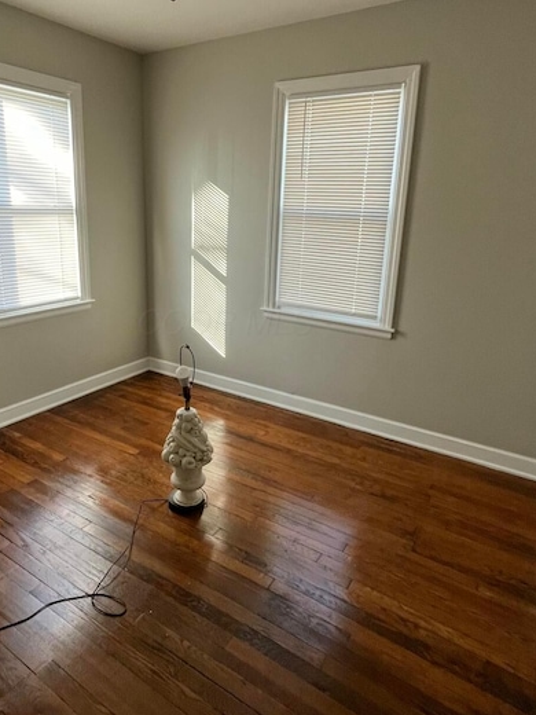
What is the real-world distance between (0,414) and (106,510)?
1.29 meters

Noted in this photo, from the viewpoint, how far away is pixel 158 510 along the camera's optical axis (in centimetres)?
226

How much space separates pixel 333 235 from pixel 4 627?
2661mm

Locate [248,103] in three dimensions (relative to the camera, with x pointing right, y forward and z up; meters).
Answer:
(-0.15, 3.02, 1.80)

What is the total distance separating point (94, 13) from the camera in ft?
8.30

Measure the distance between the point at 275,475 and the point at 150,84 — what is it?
3.11 m

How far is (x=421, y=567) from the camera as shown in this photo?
2070mm

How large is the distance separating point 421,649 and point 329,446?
1.38m

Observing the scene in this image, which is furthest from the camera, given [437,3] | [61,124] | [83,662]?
[61,124]

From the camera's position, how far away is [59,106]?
2.83 m

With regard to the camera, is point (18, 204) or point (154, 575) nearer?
point (154, 575)

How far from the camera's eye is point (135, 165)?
11.5 feet

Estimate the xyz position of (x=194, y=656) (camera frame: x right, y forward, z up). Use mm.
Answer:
(-257, 1569, -987)

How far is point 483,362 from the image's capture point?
276 cm

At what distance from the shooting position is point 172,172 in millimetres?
3466

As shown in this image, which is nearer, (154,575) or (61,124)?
(154,575)

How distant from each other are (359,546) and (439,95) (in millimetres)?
2407

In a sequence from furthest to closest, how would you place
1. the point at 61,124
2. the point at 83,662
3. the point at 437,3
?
the point at 61,124
the point at 437,3
the point at 83,662

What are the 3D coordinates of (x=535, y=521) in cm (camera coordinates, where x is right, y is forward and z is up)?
(130, 243, -79)

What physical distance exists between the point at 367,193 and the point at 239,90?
1.20 m

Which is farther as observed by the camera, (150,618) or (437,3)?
(437,3)

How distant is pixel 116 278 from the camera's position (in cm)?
360

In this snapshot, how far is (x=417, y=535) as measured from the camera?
2.26 meters
